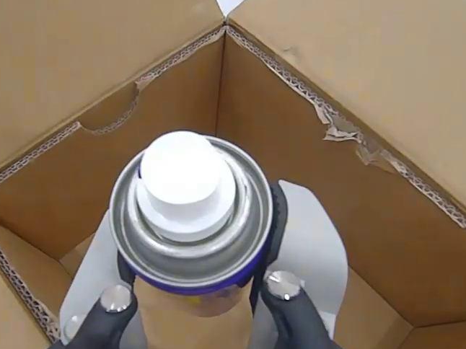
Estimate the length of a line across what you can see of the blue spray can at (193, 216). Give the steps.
True size ≈ 4.3 cm
Opposite edges: (147, 282), (241, 150)
Apparent size = √((241 - 147)² + (282 - 150)²) = 162 px
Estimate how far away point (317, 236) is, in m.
0.09
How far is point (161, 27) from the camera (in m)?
0.24
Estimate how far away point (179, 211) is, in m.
0.08
